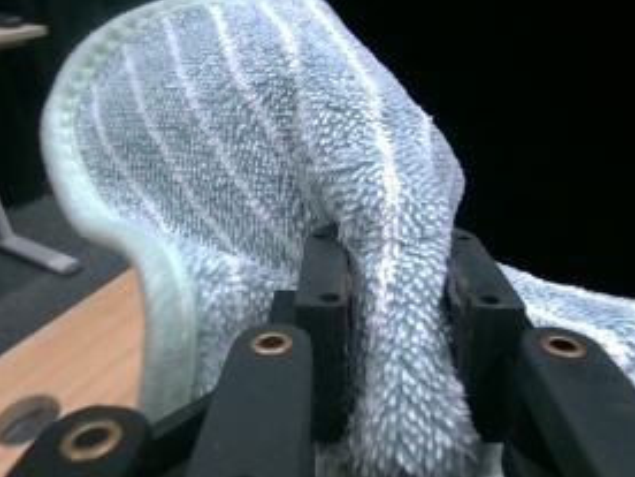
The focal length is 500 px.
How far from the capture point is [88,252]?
5.785 ft

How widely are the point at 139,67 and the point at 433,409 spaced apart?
0.145 metres

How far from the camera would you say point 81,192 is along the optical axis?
0.143m

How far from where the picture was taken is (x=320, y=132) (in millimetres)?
109

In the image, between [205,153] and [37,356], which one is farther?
[37,356]

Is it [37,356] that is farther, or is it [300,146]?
[37,356]

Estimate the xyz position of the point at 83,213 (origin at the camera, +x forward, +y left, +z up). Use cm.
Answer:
(13.6, 6.2, 0.7)

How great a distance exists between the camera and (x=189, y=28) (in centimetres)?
16.6

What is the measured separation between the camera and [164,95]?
15.3 centimetres

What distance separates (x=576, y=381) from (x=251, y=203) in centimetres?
8.2

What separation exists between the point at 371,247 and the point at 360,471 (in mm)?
37

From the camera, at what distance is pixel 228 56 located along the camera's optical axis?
147 millimetres

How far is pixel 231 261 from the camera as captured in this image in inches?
4.49

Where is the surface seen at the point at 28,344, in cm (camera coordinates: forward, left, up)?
(48.6, 27.5, -10.1)

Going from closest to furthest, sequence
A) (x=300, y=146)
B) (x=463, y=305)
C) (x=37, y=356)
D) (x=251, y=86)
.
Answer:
(x=463, y=305) → (x=300, y=146) → (x=251, y=86) → (x=37, y=356)

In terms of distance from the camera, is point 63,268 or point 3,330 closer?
point 3,330

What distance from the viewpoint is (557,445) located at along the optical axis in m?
0.058

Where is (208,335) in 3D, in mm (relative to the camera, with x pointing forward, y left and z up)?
(102, 22, -19)

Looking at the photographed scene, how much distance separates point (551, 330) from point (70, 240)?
1.964m

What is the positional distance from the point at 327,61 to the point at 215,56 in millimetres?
41

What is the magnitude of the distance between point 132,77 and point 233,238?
0.262 feet

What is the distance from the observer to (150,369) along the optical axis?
0.330 ft

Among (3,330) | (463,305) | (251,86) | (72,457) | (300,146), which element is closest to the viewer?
(72,457)
